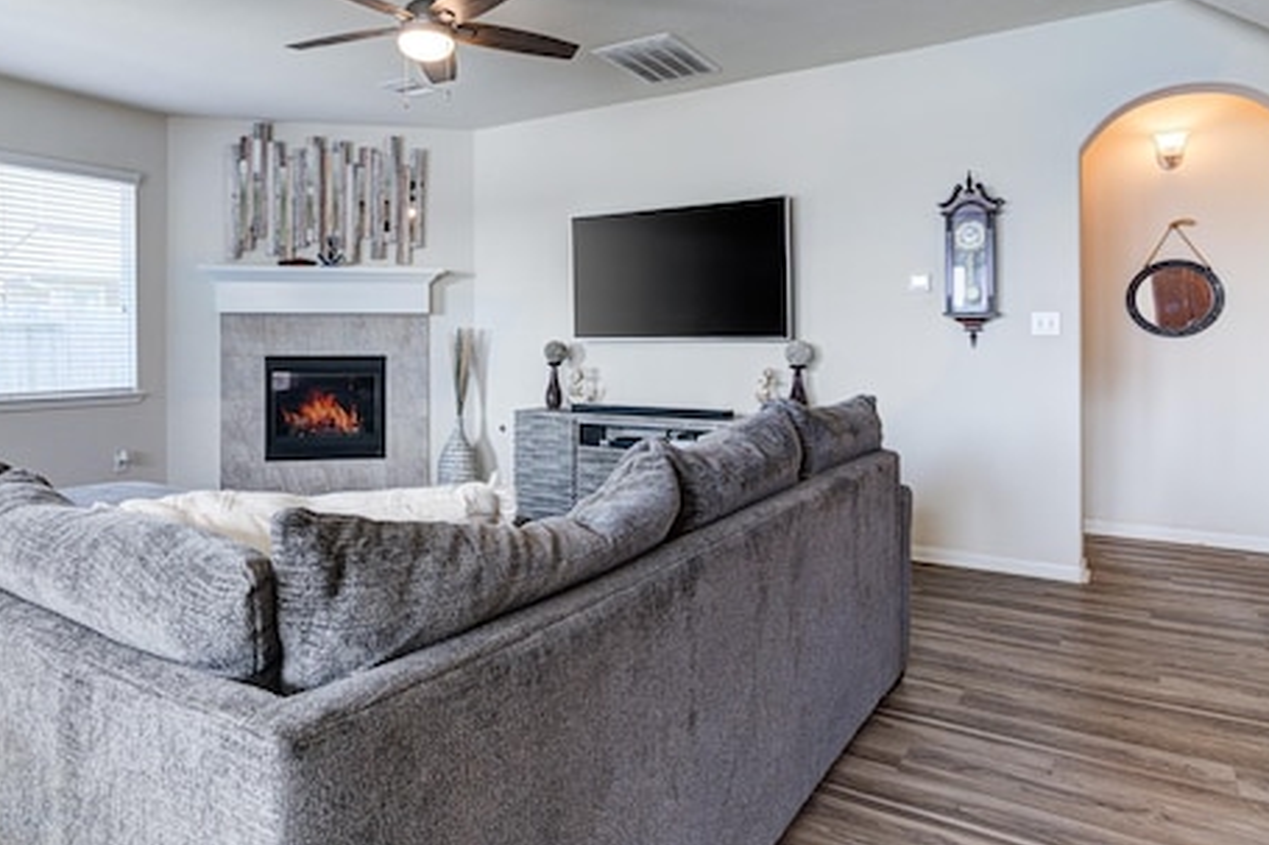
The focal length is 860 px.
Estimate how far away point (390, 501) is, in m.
1.707
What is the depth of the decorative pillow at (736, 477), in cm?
200.4
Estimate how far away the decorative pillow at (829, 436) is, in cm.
253.7
